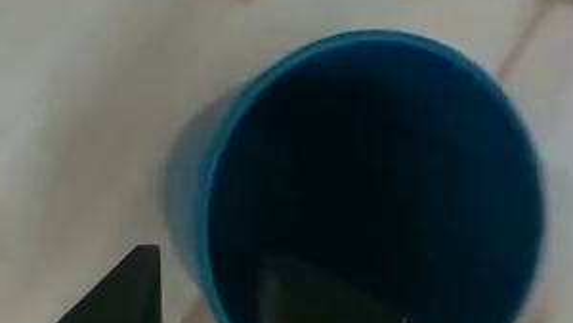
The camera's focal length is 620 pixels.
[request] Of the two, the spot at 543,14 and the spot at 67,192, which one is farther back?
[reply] the spot at 543,14
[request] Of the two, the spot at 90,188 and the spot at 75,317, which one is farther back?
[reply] the spot at 90,188
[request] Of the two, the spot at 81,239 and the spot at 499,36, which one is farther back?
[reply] the spot at 499,36
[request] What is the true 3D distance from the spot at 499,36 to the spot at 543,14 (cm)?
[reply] 2.3 centimeters
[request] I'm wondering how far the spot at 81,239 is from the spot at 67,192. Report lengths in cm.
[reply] 1.7 centimeters
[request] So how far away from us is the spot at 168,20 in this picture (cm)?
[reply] 21.8 centimeters
